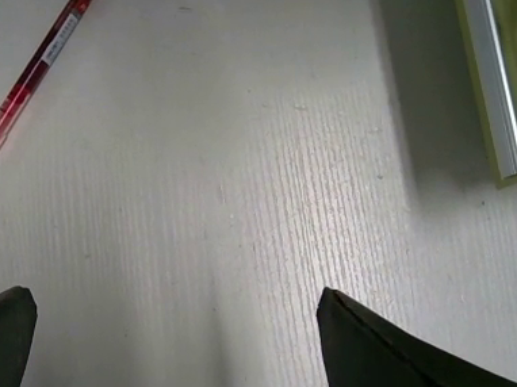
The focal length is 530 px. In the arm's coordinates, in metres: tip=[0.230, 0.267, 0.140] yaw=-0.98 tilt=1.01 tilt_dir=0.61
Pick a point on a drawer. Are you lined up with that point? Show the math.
Drawer: at (509, 58)
Spot straight below the gripper: (193, 305)
Gap right in the image ≈ 0.123 m
Gap up in the image ≈ 0.094 m
Image right, in the arm's axes = (cos(yaw), sin(yaw)) = (cos(-0.98), sin(-0.98)) = (0.557, -0.830)
Image up, in the arm's axes = (-sin(yaw), cos(yaw)) = (0.830, 0.557)
Move = gap right * image right + gap up * image up = 0.123 * (0.557, -0.830) + 0.094 * (0.830, 0.557) = (0.147, -0.050) m
Target = tip + move = (0.230, 0.267) + (0.147, -0.050) = (0.377, 0.217) m
Distance to move = sqrt(0.147^2 + (-0.050)^2) = 0.155 m
Lined up (within 0.02 m)? 0.155 >= 0.02, so no
